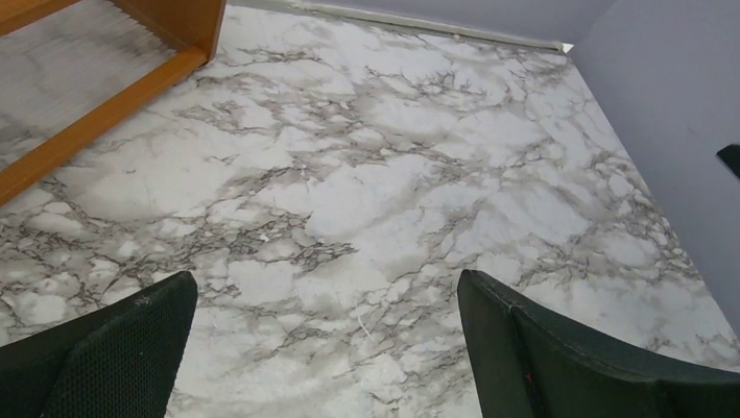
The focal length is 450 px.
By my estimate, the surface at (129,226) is 14.0 inches from the camera.
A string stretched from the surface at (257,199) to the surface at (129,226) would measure 4.4 inches.
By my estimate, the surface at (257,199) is 16.5 inches from the camera.
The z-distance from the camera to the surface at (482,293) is 4.9 inches.
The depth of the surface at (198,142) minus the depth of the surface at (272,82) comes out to -3.1 inches.
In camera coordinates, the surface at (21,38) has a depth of 15.4 inches.
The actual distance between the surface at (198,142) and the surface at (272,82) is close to 4.8 inches.
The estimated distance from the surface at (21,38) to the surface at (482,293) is 18.5 inches.
